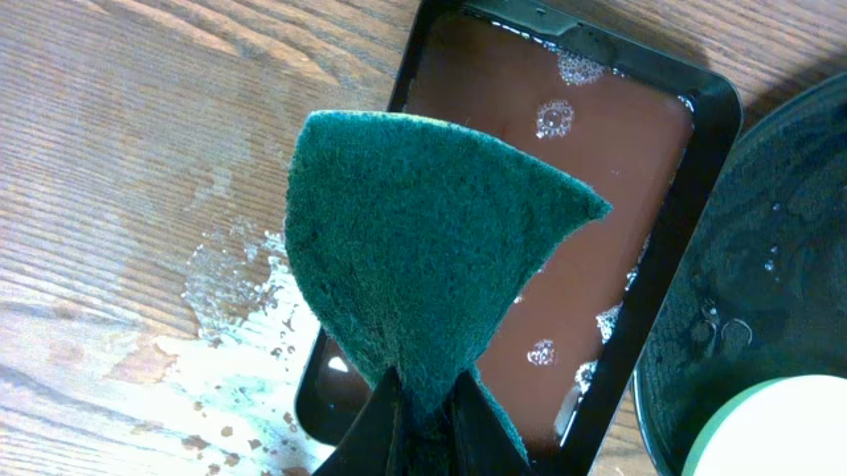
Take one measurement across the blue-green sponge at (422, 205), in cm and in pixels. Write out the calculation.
Real span: about 5.5 cm
Edge pixels: (320, 321), (485, 134)
Apparent span = sqrt((485 - 320)^2 + (321 - 134)^2) = 249 px
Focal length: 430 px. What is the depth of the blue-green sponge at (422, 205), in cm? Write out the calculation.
Depth = focal length * real span / apparent span = 430 * 5.5 / 249 = 9.5 cm
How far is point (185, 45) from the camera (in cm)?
24.9
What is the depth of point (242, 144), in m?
0.261
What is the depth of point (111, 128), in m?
0.254
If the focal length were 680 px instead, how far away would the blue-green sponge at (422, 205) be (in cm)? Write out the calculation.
Depth = focal length * real span / apparent span = 680 * 5.5 / 249 = 15.0 cm
